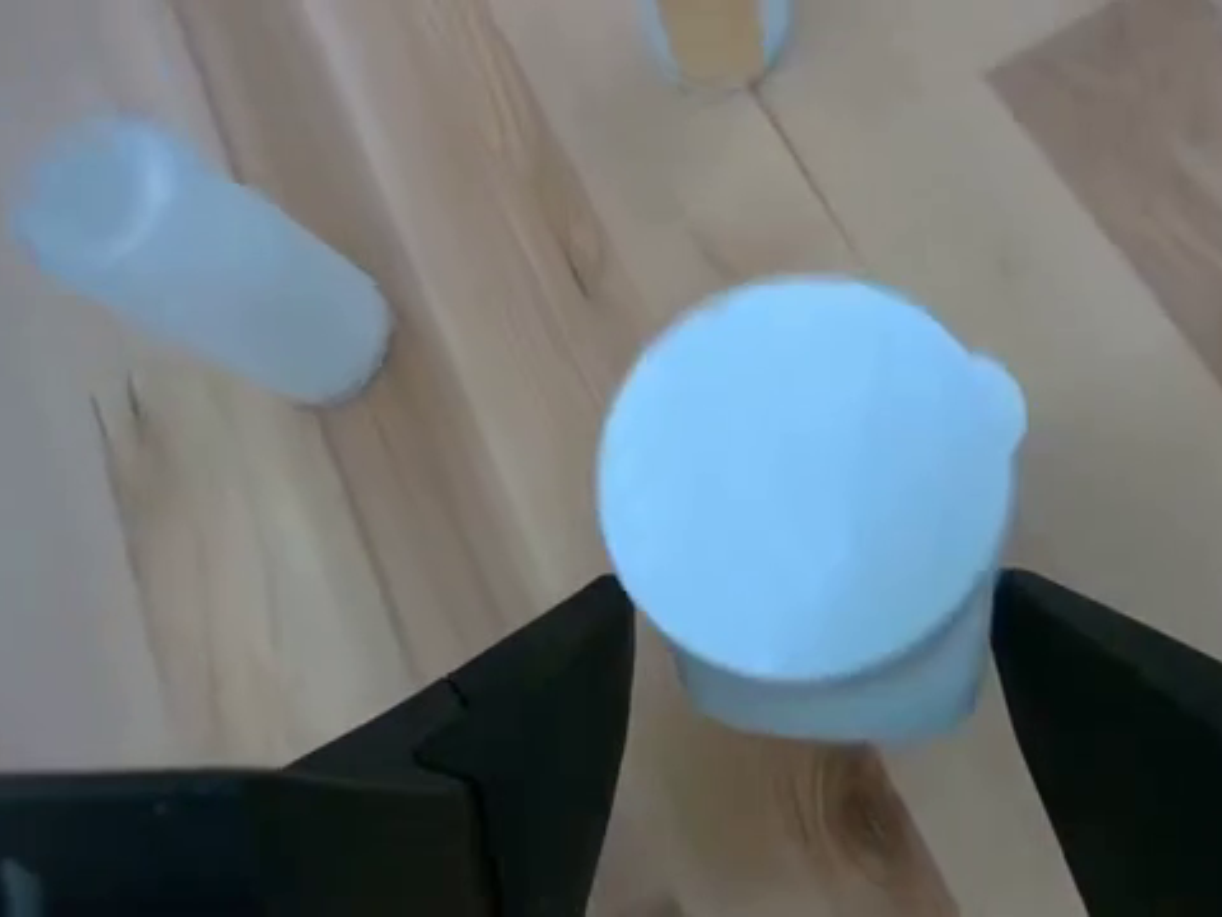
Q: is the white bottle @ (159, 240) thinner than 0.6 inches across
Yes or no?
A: No
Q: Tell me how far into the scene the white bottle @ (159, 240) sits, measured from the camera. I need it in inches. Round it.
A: Roughly 5 inches
